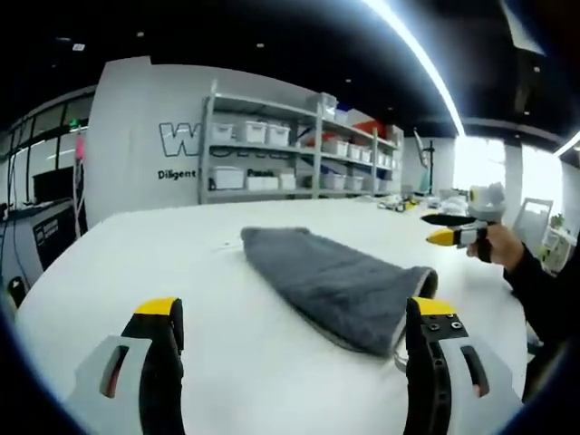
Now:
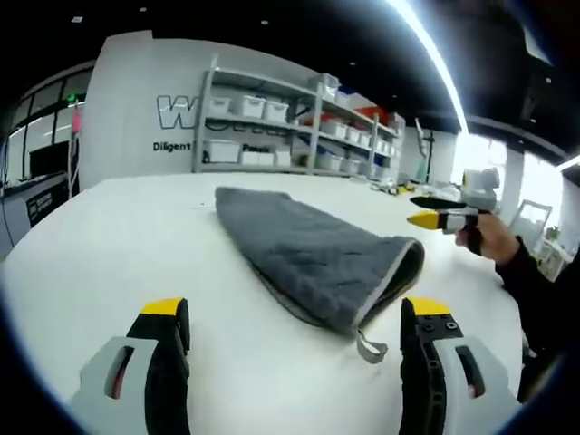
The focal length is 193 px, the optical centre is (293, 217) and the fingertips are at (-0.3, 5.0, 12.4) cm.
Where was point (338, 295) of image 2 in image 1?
[374, 327]
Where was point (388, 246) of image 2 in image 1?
[408, 279]
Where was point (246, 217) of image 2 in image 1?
[275, 259]
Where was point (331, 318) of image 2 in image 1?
[370, 345]
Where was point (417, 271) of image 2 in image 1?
[432, 291]
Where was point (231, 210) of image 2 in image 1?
[259, 252]
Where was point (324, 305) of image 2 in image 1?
[365, 336]
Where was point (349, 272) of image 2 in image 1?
[379, 306]
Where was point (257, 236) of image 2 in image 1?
[292, 279]
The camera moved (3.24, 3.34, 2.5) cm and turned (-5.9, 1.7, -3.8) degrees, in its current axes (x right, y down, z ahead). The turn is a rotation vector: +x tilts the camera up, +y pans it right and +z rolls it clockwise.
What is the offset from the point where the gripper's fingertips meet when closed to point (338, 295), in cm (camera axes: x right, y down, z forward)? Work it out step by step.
Same point in image 1: (374, 327)
Lens distortion: too large to triangulate
Depth ≈ 14.3 cm
Right of the camera ≈ 3.6 cm
Down from the camera ≈ 6.3 cm
From the fingertips = (right, down, depth) − fingertips = (3.6, 6.3, 14.3) − (-0.3, 5.0, 12.4) = (3.9, 1.3, 1.9) cm
Is that point where the fingertips would close? no
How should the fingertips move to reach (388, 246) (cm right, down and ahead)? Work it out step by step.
Same point in image 1: (408, 279)
Lens distortion: too large to triangulate
Depth ≈ 19.7 cm
Right of the camera ≈ 10.7 cm
Down from the camera ≈ 3.3 cm
From the fingertips = (right, down, depth) − fingertips = (10.7, 3.3, 19.7) − (-0.3, 5.0, 12.4) = (11.0, -1.7, 7.3) cm
Is that point where the fingertips would close? no
